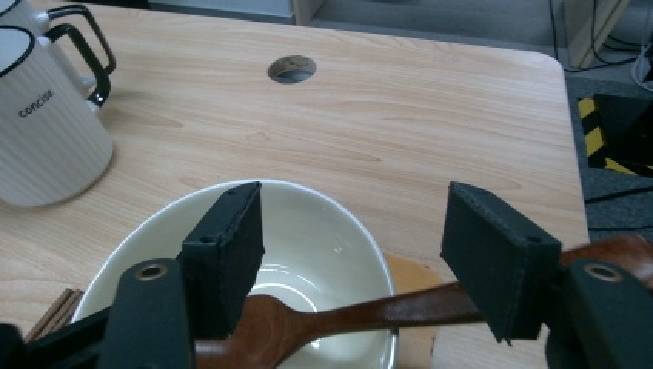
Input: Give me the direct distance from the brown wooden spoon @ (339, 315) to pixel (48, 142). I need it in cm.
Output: 22.0
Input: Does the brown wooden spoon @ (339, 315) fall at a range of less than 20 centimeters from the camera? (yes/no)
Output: yes
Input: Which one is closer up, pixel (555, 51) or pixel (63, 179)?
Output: pixel (63, 179)
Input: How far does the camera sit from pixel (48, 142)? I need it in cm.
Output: 21.6
